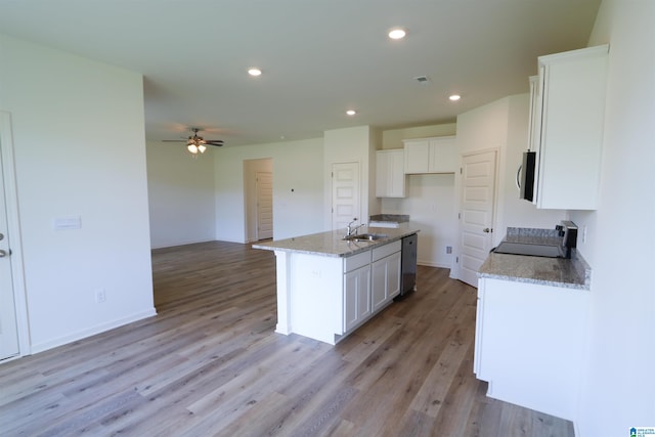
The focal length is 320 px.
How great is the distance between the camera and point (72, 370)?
2.60m

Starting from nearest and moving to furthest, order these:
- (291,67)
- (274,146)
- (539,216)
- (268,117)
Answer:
(291,67), (539,216), (268,117), (274,146)

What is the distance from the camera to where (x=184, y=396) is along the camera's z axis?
2.26 meters

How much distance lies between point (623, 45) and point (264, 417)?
283cm

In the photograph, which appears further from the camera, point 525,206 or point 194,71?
point 525,206

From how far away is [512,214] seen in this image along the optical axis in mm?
4363

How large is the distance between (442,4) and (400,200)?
4.50 meters

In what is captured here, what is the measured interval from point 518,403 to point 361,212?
4394 mm

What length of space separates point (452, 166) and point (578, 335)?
400cm

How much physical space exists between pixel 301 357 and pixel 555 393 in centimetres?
185

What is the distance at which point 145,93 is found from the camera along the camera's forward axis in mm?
4109

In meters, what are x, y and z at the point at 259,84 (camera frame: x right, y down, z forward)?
(-0.81, -1.59, 3.79)

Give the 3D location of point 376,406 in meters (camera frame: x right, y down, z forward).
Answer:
(0.33, 1.27, 2.16)

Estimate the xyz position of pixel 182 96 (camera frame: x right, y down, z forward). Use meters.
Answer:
(-1.94, -1.63, 4.27)

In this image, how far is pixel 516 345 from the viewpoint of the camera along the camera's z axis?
2143 millimetres

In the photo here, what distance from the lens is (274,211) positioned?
27.7 feet

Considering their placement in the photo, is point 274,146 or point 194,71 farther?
point 274,146

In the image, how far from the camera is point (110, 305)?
11.0 ft

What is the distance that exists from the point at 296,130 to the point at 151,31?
13.5 ft

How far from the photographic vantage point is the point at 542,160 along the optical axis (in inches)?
79.3

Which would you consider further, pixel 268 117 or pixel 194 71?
pixel 268 117

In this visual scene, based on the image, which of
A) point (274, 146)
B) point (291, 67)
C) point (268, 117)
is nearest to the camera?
point (291, 67)

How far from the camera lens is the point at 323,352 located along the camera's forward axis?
9.50 feet
